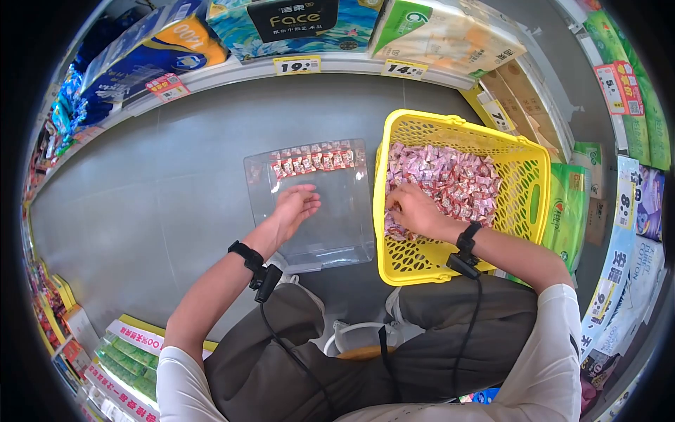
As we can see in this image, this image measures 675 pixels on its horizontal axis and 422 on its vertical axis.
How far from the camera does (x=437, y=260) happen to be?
17.44 inches

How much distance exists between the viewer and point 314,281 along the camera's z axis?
61.7cm

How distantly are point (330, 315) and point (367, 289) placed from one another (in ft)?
0.508

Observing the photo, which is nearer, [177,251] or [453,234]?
[453,234]

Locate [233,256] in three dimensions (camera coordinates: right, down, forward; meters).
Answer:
(-0.178, 0.057, 0.296)

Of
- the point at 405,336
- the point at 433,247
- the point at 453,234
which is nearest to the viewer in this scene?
the point at 453,234

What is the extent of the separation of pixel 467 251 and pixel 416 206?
14.0 centimetres

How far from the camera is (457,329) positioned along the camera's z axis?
305 mm

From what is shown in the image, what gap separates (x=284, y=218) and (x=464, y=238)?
0.321 m

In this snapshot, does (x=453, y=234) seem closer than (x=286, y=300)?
Yes

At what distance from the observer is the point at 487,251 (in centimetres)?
30.0

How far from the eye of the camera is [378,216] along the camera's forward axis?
34.1 cm

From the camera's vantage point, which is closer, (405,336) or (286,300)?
(286,300)

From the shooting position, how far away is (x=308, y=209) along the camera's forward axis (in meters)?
0.483

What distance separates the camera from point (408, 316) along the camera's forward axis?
51.9 cm

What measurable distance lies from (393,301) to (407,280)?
0.281m

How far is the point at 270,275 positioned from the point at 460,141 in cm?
58.1

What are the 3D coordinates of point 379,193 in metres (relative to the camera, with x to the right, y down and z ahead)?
(0.047, -0.041, 0.332)

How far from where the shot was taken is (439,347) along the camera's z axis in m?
0.318

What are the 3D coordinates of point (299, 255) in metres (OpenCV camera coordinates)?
(-0.143, 0.101, 0.603)

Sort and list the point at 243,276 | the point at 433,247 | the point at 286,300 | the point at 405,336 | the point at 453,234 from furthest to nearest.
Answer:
the point at 405,336, the point at 433,247, the point at 286,300, the point at 453,234, the point at 243,276

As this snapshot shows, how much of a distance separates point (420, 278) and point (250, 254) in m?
0.305

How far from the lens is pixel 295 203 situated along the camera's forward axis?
40.3 cm
